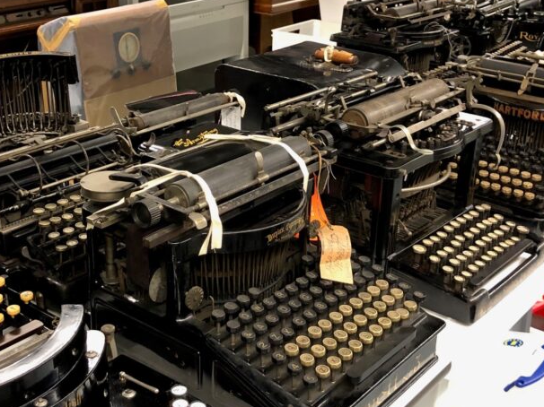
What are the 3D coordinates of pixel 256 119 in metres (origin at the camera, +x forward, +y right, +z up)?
(2.34, -0.05, 0.26)

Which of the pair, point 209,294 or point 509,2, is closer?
point 209,294

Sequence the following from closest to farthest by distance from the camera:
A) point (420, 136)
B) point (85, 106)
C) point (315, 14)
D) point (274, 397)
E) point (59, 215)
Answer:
point (274, 397) → point (59, 215) → point (420, 136) → point (85, 106) → point (315, 14)

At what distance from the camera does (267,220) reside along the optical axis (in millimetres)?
1456

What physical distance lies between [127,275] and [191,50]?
10.1 feet

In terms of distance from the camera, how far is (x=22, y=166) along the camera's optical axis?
1.70 meters

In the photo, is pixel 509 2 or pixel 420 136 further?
pixel 509 2

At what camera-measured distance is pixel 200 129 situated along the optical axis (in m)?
1.93

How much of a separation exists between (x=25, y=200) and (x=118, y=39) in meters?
1.74

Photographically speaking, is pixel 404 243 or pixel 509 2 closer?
pixel 404 243

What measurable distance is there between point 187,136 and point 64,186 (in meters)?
0.34

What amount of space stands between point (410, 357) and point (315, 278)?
0.25 meters

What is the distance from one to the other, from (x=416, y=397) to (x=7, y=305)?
813 millimetres

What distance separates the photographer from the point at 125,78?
333 centimetres

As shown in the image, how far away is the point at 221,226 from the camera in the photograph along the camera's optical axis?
129 cm

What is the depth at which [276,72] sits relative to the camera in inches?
90.5

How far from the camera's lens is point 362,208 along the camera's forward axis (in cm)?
186

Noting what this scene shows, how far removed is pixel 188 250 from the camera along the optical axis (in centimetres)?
129

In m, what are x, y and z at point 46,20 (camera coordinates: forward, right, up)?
(3.36, -1.04, 0.85)

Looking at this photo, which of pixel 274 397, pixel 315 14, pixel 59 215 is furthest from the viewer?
pixel 315 14

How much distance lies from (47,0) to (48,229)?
2.06m

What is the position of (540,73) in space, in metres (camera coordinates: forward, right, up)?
(2.43, 0.85, 0.42)

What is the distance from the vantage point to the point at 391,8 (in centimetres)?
294
